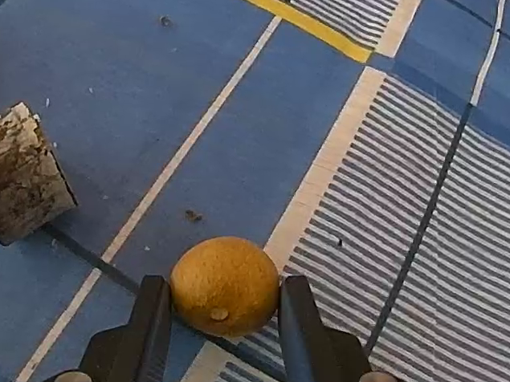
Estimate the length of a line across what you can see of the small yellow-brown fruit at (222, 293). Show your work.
Physical size ≈ 2.5 cm
Edges: (219, 337), (228, 237)
Apparent size = √((228 − 219)² + (337 − 237)²) = 100 px
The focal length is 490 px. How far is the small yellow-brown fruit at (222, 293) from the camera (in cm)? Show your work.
Distance = focal length × physical size ÷ apparent size = 490 × 2.5 ÷ 100 = 12.2 cm
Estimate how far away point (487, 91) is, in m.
0.17
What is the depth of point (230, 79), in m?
0.16
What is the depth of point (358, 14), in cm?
17.8
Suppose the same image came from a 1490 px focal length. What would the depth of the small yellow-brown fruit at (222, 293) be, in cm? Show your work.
Distance = focal length × physical size ÷ apparent size = 1490 × 2.5 ÷ 100 = 37.2 cm
